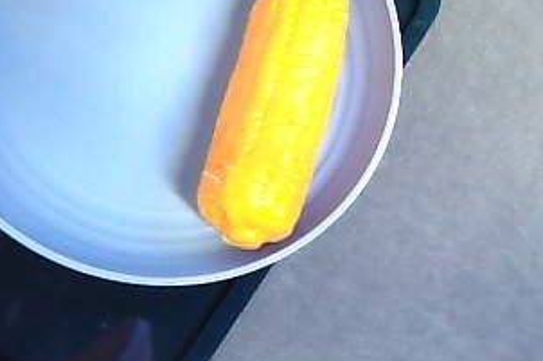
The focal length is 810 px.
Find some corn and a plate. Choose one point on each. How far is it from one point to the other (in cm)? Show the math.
Corn: pixel (281, 94), depth ≈ 33.5 cm
Plate: pixel (36, 35), depth ≈ 35.0 cm
Difference in the image plane ≈ 10.9 cm
Depth difference = 35.0 - 33.5 = 1.5 cm
Total distance = √(difference in the image plane² + depth difference²) = √(10.9² + 1.5²) = 11.0 cm
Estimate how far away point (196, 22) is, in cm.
37.3
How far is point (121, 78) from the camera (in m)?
0.358
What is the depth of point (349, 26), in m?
0.382
